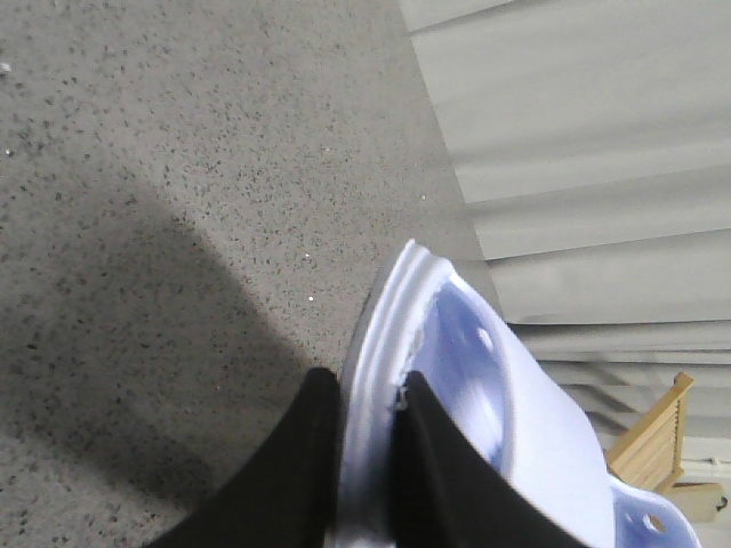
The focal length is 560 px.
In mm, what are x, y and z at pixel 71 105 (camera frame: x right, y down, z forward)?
(-106, -52, 204)

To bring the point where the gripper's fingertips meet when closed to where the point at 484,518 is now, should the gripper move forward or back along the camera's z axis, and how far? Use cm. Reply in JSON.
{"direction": "back", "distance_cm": 4.9}

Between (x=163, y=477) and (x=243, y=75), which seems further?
(x=243, y=75)

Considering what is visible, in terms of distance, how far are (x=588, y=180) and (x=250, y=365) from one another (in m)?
0.506

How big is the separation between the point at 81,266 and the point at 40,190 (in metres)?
0.030

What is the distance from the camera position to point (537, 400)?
0.163 meters

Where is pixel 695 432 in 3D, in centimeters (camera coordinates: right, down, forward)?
(67.1, 36.9, 116.0)

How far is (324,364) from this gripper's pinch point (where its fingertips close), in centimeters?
25.6

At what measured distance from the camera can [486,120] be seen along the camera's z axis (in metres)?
0.651

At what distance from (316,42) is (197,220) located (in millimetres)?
179

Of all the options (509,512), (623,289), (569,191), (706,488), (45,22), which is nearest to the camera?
(509,512)

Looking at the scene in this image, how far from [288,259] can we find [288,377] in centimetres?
6.8

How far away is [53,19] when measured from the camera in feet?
0.655

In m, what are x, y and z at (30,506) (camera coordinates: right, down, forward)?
(-0.108, 0.082, 0.182)

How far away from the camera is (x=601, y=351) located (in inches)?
39.77

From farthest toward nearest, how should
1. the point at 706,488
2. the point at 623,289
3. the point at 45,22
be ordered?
the point at 706,488 > the point at 623,289 > the point at 45,22

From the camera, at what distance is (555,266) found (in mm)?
839

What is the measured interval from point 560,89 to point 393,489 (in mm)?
593

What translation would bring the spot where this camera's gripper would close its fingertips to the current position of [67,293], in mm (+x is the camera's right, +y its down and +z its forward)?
(-104, -18, 82)

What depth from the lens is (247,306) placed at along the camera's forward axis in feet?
0.964

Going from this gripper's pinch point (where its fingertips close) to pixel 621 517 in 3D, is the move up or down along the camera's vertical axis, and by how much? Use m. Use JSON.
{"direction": "down", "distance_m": 0.079}

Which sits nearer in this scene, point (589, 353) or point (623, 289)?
point (623, 289)

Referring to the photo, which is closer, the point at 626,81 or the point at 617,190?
the point at 626,81

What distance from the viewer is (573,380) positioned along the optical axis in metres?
1.121

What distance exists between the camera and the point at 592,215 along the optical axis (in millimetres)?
730

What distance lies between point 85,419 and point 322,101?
0.829 ft

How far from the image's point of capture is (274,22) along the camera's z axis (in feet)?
1.089
